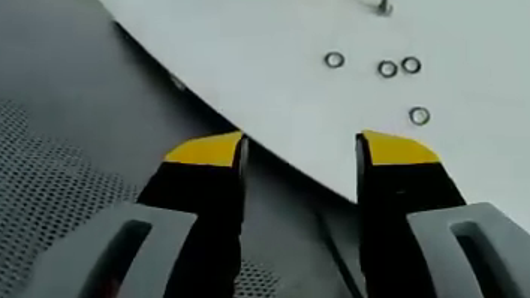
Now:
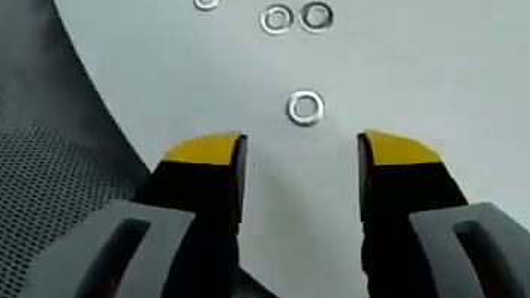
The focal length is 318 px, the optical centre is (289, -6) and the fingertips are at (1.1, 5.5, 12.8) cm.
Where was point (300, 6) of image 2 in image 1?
[399, 60]
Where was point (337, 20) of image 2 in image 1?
[423, 67]
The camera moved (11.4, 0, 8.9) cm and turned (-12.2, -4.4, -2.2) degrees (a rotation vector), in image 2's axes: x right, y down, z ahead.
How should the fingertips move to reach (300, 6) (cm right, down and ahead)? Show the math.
In image 1: (399, 60)
Lens distortion: too large to triangulate
Depth by eye ≈ 18.4 cm
Right of the camera = (x − centre x) × depth / focal length = (300 − 289) × 18.4 / 318 = 0.6 cm
Down from the camera = (y − centre y) × depth / focal length = (6 − (-6)) × 18.4 / 318 = 0.7 cm
Offset = (right, down, depth) − fingertips = (0.6, 0.7, 18.4) − (1.1, 5.5, 12.8) = (-0.5, -4.8, 5.6) cm
Between the fingers? no
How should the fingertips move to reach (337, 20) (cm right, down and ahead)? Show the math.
In image 1: (423, 67)
Lens distortion: too large to triangulate
Depth by eye ≈ 17.5 cm
Right of the camera = (x − centre x) × depth / focal length = (337 − 289) × 17.5 / 318 = 2.6 cm
Down from the camera = (y − centre y) × depth / focal length = (20 − (-6)) × 17.5 / 318 = 1.4 cm
Offset = (right, down, depth) − fingertips = (2.6, 1.4, 17.5) − (1.1, 5.5, 12.8) = (1.5, -4.1, 4.7) cm
Between the fingers? no
